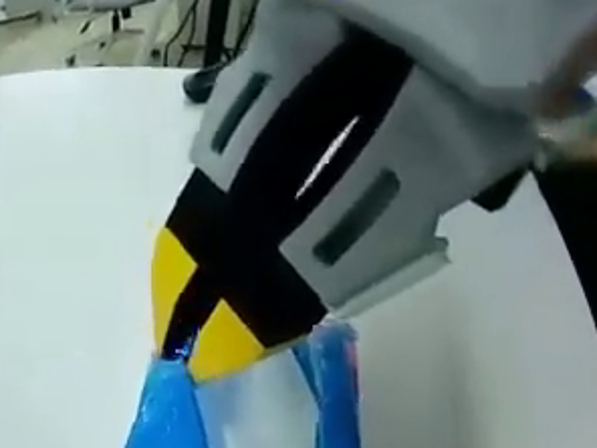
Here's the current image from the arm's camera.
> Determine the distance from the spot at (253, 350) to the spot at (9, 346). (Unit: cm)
17.7
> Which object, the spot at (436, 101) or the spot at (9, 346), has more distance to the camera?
spot at (9, 346)
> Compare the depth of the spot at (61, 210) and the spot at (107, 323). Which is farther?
spot at (61, 210)
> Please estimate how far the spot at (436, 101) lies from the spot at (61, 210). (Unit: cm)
27.9
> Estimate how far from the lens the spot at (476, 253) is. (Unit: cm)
30.5
